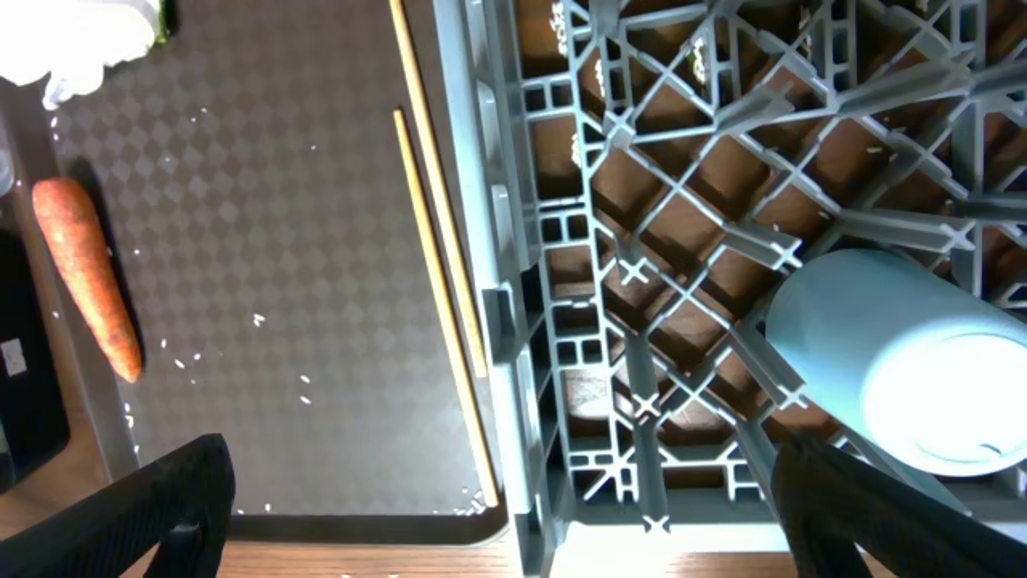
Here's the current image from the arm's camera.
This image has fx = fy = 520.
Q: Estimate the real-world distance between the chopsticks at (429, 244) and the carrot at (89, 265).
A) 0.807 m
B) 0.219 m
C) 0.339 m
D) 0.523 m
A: B)
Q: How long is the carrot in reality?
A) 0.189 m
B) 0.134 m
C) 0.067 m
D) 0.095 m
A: B)
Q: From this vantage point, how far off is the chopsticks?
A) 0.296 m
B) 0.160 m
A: A)
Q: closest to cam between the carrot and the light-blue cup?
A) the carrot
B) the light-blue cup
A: B)
